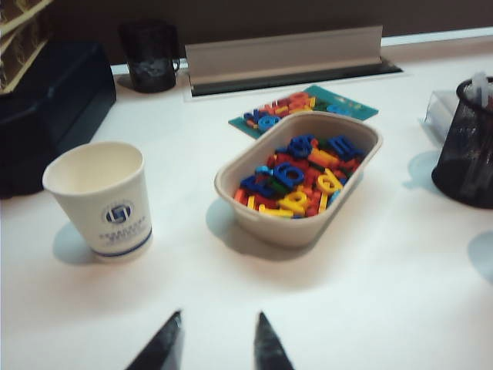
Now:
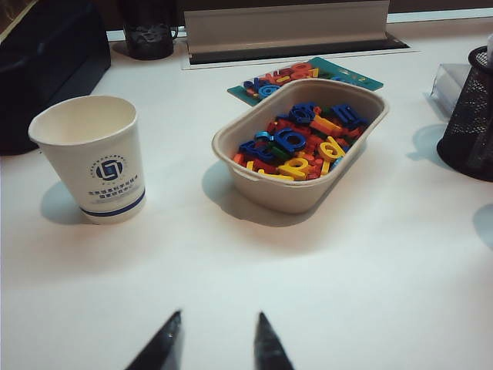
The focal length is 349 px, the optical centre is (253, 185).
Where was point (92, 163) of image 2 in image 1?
[102, 209]
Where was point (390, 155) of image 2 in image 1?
[387, 184]
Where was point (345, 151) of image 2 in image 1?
[342, 183]
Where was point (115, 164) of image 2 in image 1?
[123, 208]
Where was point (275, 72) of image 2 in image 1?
[273, 103]
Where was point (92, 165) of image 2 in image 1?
[103, 210]
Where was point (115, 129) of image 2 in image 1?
[123, 173]
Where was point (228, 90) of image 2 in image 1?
[229, 122]
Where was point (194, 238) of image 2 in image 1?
[199, 275]
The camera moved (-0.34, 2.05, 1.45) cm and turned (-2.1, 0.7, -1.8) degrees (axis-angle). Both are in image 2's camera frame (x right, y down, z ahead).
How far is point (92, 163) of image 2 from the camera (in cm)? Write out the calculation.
Match in image 1: (102, 209)
Lens distortion: small
Corrected for the turn = (102, 209) rotated by (2.1, -0.7, 1.8) degrees = (97, 191)
Shift in y = 191 - 163 = 28 px
Pixels from centre = 191 - 185 = 6 px
Depth = (focal length * move down - pixels from centre * move ahead) / shift = (349 * 2.05 - 6 * 1.45) / 28 = (715.45 - 8.7) / 28 = 706.75 / 28 = 25.2 cm
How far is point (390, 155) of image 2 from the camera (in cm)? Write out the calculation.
Match in image 1: (387, 184)
Lens distortion: small
Corrected for the turn = (387, 184) rotated by (2.1, -0.7, 1.8) degrees = (382, 175)
Shift in y = 175 - 155 = 20 px
Pixels from centre = 175 - 185 = -10 px
Depth = (focal length * move down - pixels from centre * move ahead) / shift = (349 * 2.05 - (-10) * 1.45) / 20 = (715.45 - (-14.5)) / 20 = 729.95 / 20 = 36.5 cm
